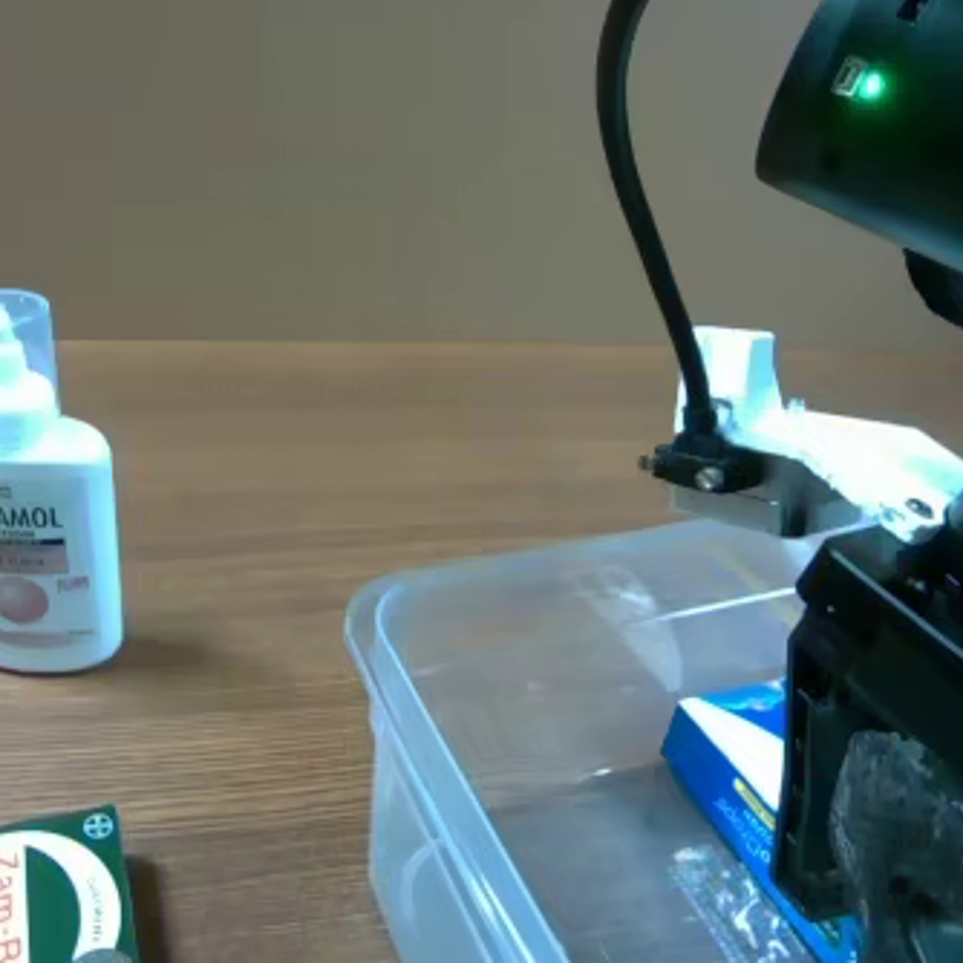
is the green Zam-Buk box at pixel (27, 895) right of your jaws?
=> no
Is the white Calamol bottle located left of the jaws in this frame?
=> yes
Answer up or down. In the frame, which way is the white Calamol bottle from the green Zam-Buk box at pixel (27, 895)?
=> up
